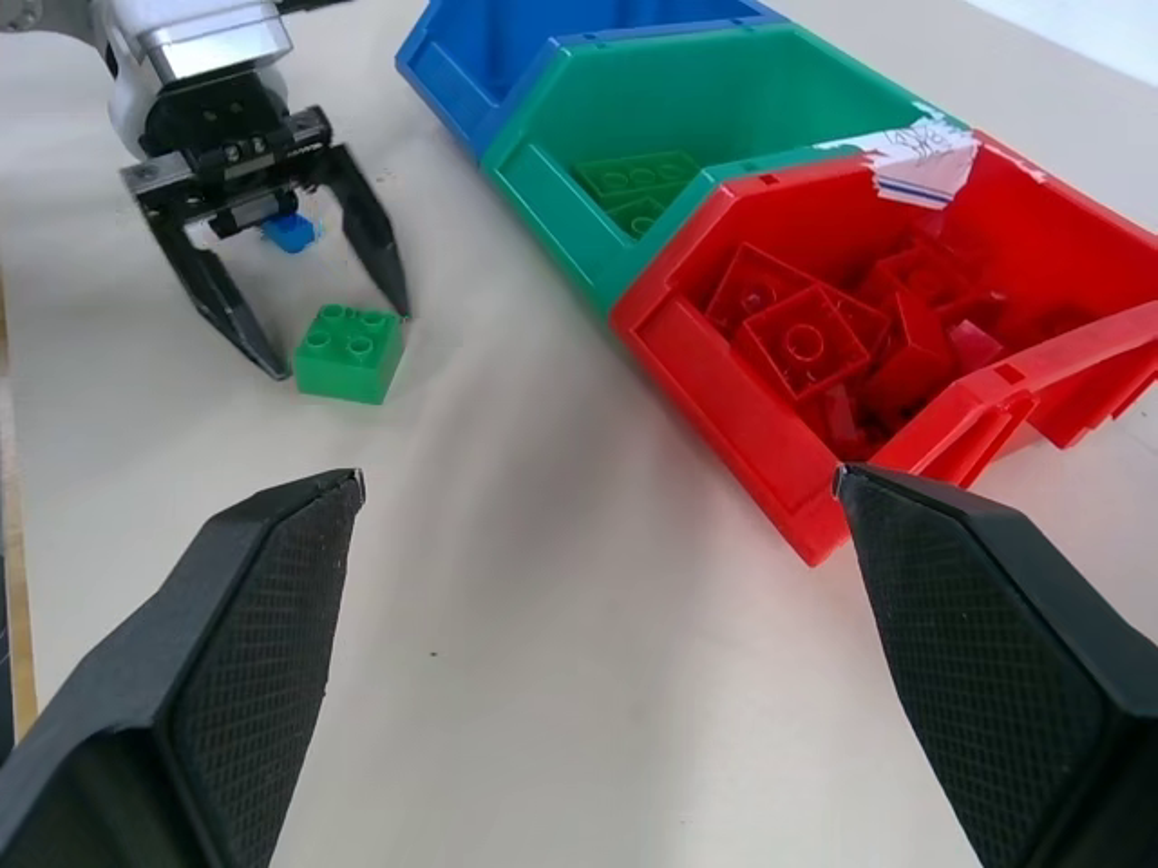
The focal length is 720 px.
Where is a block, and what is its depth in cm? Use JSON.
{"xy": [351, 349], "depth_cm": 25.7}
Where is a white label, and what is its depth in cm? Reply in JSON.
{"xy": [920, 149], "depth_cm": 28.6}
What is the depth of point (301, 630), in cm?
8.0
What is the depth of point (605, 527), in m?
0.243
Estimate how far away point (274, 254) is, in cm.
31.7
